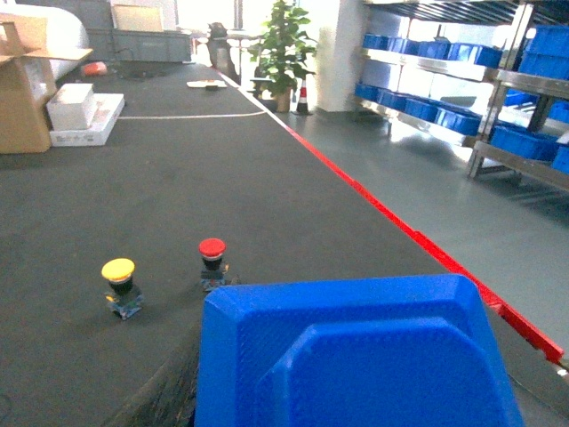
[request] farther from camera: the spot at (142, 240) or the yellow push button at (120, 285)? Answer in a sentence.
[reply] The spot at (142, 240) is further.
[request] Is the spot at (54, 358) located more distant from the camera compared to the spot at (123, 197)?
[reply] nope
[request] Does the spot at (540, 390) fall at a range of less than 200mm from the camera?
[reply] nope
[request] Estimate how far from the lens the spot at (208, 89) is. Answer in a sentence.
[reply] I'd say 1945mm.
